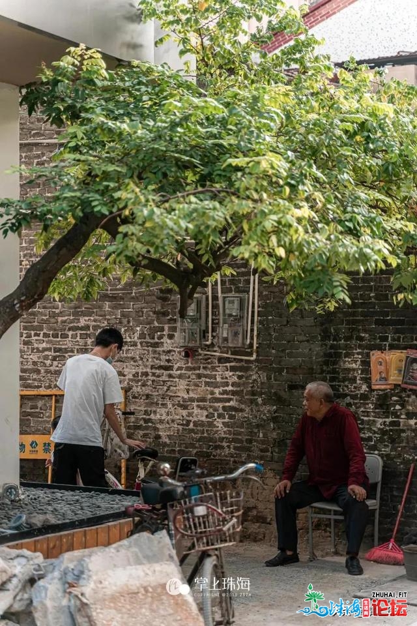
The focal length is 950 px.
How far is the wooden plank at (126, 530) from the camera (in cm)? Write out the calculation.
Edge pixels: (126, 519), (126, 538)
Actual span ~ 12.7 cm
Span in the image = 538 - 519 = 19 px
Depth = focal length * actual span / span in the image = 950 * 12.7 / 19 = 635.0 cm
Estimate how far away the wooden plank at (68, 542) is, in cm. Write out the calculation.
Edge pixels: (68, 531), (67, 552)
Actual span ~ 13.0 cm
Span in the image = sqrt((68 - 67)**2 + (552 - 531)**2) = 21 px
Depth = focal length * actual span / span in the image = 950 * 13.0 / 21 = 588.1 cm
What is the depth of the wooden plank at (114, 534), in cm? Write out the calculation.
Edge pixels: (115, 522), (114, 543)
Actual span ~ 14.0 cm
Span in the image = sqrt((115 - 114)**2 + (543 - 522)**2) = 21 px
Depth = focal length * actual span / span in the image = 950 * 14.0 / 21 = 633.3 cm
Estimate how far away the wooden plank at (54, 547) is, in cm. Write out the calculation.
Edge pixels: (55, 534), (55, 557)
Actual span ~ 14.6 cm
Span in the image = 557 - 534 = 23 px
Depth = focal length * actual span / span in the image = 950 * 14.6 / 23 = 603.0 cm
